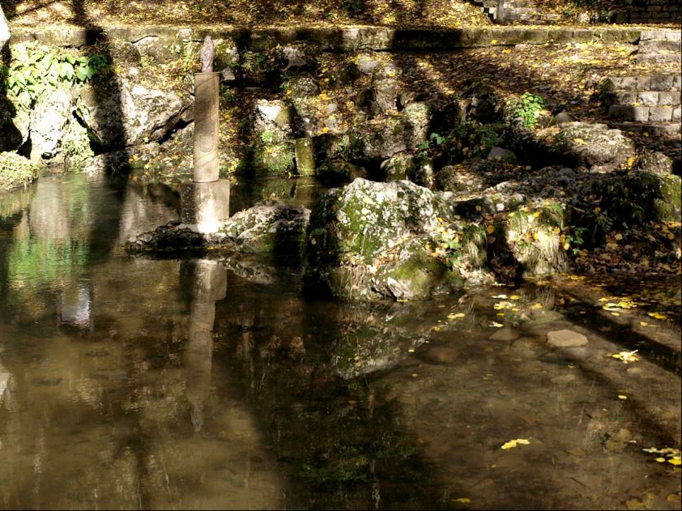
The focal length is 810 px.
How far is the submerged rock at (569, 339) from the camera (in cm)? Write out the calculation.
Endpoints: (546, 338), (587, 338)
Real span ≈ 35.1 cm
Span in pixels = 587 - 546 = 41 px
Depth = focal length · real span / span in pixels = 810 · 35.1 / 41 = 693.4 cm
